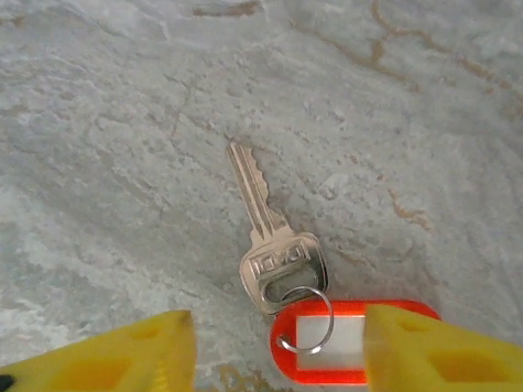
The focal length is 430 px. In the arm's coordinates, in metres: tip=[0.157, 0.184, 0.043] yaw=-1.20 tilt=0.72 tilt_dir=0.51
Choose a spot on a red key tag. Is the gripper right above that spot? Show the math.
Red key tag: at (346, 348)
Spot straight below the gripper: (291, 319)
Offset right in the picture ≈ 0.015 m
Offset up in the picture ≈ -0.008 m
Picture right, in the arm's axes = (cos(yaw), sin(yaw)) = (cos(-1.20), sin(-1.20)) = (0.362, -0.932)
Picture up, in the arm's axes = (-sin(yaw), cos(yaw)) = (0.932, 0.362)
Move = offset right × picture right + offset up × picture up = 0.015 × (0.362, -0.932) + (-0.008) × (0.932, 0.362) = (-0.002, -0.017) m
Goal = tip + move = (0.157, 0.184) + (-0.002, -0.017) = (0.155, 0.167) m
Length of the move = √((-0.002)² + (-0.017)²) = 0.017 m
Lined up (within 0.02 m)? 0.017 < 0.02, so yes
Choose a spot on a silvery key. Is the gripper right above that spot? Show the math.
Silvery key: at (272, 239)
Spot straight below the gripper: (291, 319)
Offset right in the picture ≈ -0.005 m
Offset up in the picture ≈ 0.022 m
Picture right, in the arm's axes = (cos(yaw), sin(yaw)) = (cos(-1.20), sin(-1.20)) = (0.362, -0.932)
Picture up, in the arm's axes = (-sin(yaw), cos(yaw)) = (0.932, 0.362)
Move = offset right × picture right + offset up × picture up = -0.005 × (0.362, -0.932) + 0.022 × (0.932, 0.362) = (0.019, 0.013) m
Goal = tip + move = (0.157, 0.184) + (0.019, 0.013) = (0.176, 0.197) m
Length of the move = √(0.019² + 0.013²) = 0.023 m
Lined up (within 0.02 m)? 0.023 ≥ 0.02, so no
